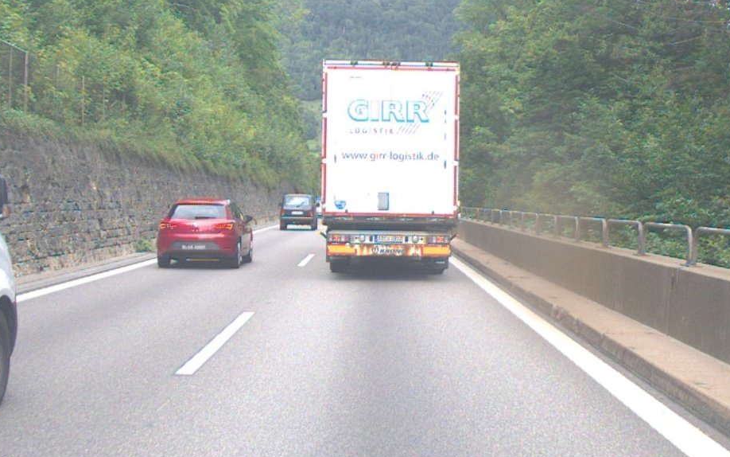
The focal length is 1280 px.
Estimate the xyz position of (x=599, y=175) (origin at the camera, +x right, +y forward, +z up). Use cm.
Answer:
(880, 4772, 188)

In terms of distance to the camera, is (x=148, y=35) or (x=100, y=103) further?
(x=148, y=35)

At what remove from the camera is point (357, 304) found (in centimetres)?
1840

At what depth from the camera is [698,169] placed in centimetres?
3459

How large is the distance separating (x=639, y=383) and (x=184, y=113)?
39.5m

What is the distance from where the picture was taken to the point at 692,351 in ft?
38.5

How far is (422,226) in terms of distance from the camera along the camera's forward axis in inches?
974

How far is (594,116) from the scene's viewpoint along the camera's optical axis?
51097 mm

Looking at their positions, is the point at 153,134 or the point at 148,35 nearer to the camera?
the point at 153,134

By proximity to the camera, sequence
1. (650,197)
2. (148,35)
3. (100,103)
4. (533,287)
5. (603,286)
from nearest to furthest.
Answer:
(603,286), (533,287), (100,103), (650,197), (148,35)

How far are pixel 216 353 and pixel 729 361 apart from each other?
15.8ft

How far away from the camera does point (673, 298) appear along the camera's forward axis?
13.5 m

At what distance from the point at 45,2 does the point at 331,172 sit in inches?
518

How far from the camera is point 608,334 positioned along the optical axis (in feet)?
43.7

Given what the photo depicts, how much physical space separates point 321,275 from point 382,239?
2.03 metres

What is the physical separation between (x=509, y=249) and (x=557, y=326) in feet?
46.5

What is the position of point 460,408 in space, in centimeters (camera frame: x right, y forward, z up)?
(70, 938, -125)

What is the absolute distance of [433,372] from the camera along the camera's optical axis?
11405mm

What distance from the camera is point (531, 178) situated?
7281 cm

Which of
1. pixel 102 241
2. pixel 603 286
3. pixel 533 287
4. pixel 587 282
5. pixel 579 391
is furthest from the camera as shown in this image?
pixel 102 241

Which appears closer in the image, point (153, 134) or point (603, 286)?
point (603, 286)

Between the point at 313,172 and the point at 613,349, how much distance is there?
1103 centimetres

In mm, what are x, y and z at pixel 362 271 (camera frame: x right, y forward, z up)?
(-58, 26672, -835)
